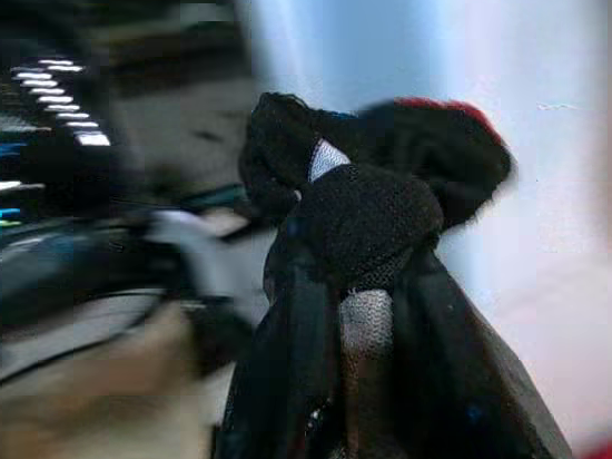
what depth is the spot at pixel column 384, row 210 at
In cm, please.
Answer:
Close to 8.3 cm.
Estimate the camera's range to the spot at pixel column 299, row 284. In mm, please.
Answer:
Somewhere near 73 mm.
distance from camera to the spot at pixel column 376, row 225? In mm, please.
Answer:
Estimated at 81 mm.
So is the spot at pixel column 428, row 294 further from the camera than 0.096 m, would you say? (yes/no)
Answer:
no
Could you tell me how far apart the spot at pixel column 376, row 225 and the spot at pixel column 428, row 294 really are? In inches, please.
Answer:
Close to 0.6 in.
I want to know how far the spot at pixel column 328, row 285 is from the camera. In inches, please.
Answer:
Roughly 2.9 in from the viewpoint.
